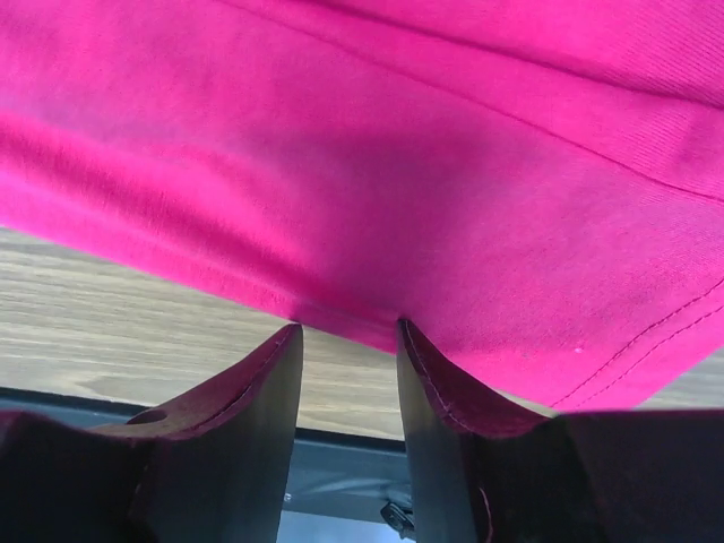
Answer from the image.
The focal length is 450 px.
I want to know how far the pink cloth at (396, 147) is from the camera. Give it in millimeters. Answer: 106 mm
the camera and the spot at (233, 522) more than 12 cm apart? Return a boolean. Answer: false
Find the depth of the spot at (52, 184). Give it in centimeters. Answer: 12.1 cm
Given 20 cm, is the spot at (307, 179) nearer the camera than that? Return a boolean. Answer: true
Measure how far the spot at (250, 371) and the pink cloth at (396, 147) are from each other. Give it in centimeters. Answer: 6.2 cm
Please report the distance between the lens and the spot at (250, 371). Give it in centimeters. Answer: 10.0 cm
